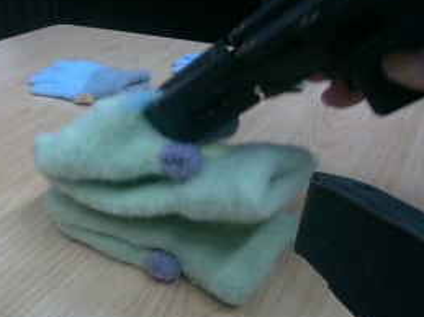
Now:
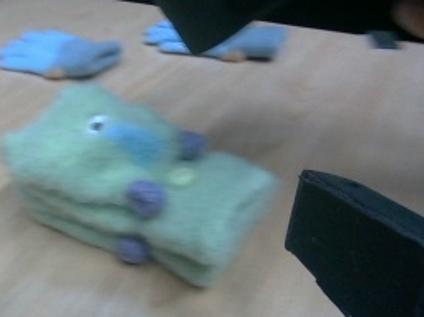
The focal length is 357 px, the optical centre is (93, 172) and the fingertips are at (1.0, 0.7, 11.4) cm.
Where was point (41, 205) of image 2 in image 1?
[73, 216]
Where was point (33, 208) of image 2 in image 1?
[64, 221]
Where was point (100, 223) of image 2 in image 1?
[132, 233]
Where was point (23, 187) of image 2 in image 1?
[52, 191]
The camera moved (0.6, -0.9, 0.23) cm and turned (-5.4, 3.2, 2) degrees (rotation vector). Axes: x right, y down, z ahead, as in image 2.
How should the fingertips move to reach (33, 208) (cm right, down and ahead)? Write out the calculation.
Match in image 1: (64, 221)
Lens distortion: small
Without the rotation = (64, 221) rotated by (5.4, -3.2, -2) degrees = (45, 189)
Shift in y = 189 - 208 = -19 px
Pixels from centre = 189 - 172 = 17 px
Depth = (focal length × move down - pixels from centre × move ahead) / shift = (357 × (-0.9) - 17 × 0.23) / (-19) = (-321.3 - 3.91) / (-19) = -325.21 / (-19) = 17.1 cm
Right of the camera = (x - centre x) × depth / focal length = (33 - 93) × 17.1 / 357 = -2.9 cm
Down from the camera = (y - centre y) × depth / focal length = (208 - 172) × 17.1 / 357 = 1.7 cm
Offset = (right, down, depth) - fingertips = (-2.9, 1.7, 17.1) - (1.0, 0.7, 11.4) = (-3.9, 1.0, 5.7) cm
If I closed now, would that point be between the fingertips? no
